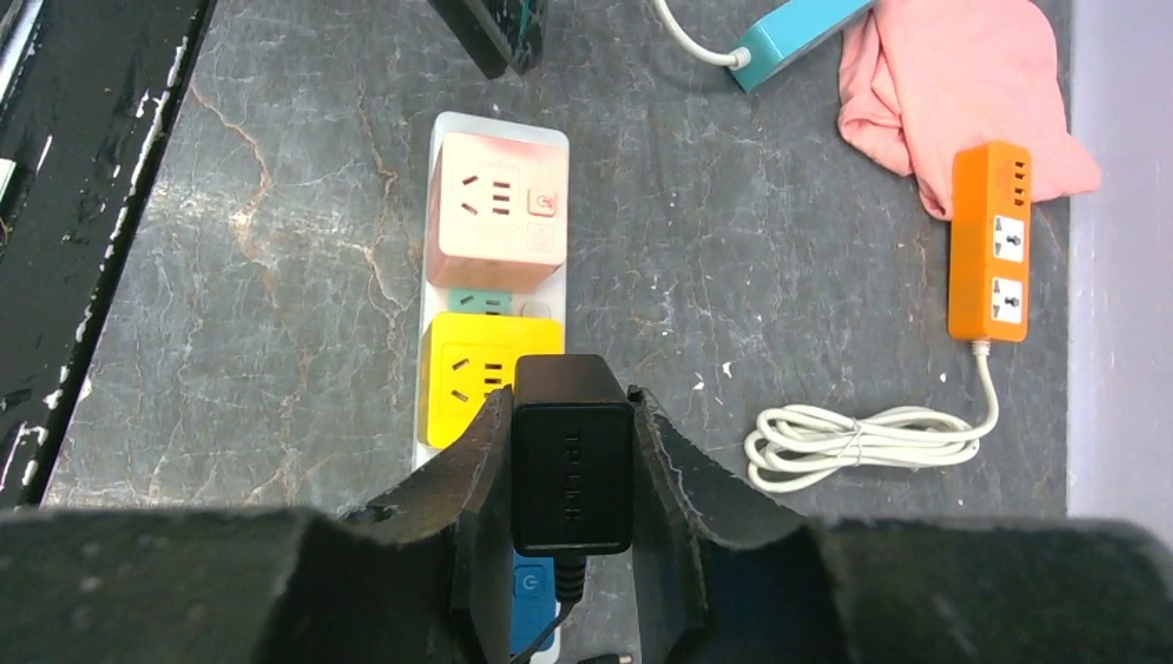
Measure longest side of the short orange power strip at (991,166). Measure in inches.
6.1
